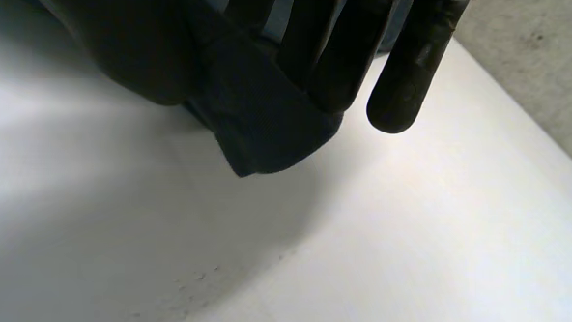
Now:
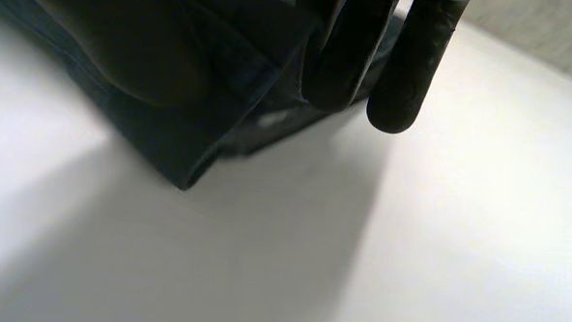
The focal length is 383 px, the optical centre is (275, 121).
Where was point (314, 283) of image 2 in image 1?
out of view
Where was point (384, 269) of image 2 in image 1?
out of view
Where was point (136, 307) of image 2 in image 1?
out of view
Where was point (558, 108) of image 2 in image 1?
out of view
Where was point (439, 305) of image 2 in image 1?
out of view
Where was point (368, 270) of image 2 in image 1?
out of view
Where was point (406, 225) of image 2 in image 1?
out of view
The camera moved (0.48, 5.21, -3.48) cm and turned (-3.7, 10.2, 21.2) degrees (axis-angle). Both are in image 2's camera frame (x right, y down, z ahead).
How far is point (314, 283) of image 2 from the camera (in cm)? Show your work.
Same point in image 1: out of view, so can't triangulate
Estimated depth ≈ 27.1 cm
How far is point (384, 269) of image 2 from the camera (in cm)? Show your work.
Same point in image 1: out of view, so can't triangulate
Estimated depth ≈ 28.7 cm
